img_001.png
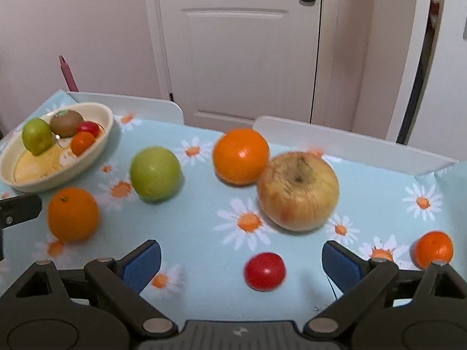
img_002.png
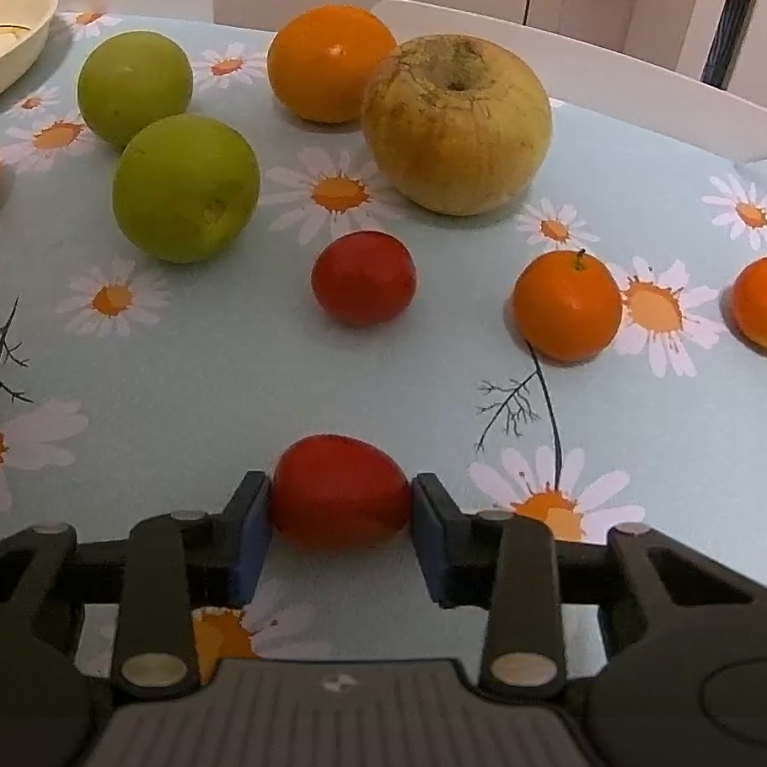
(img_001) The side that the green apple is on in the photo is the left.
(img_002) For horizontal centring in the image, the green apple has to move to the right.
